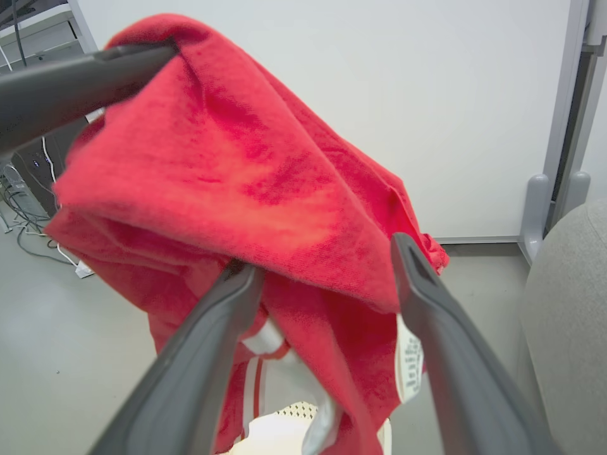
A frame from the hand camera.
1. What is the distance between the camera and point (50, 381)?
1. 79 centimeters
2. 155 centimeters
1. 79 centimeters
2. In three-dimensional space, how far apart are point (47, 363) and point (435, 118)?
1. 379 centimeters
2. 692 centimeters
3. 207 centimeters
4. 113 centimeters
4. 113 centimeters
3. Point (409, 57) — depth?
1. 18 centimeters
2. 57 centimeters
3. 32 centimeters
2. 57 centimeters
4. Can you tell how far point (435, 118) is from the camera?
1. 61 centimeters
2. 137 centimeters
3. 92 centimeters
1. 61 centimeters
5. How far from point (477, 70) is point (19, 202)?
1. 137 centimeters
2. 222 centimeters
2. 222 centimeters
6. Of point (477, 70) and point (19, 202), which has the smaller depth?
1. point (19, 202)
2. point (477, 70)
2. point (477, 70)
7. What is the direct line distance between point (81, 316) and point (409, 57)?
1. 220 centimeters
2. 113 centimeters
2. 113 centimeters
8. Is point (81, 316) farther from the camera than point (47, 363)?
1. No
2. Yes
2. Yes
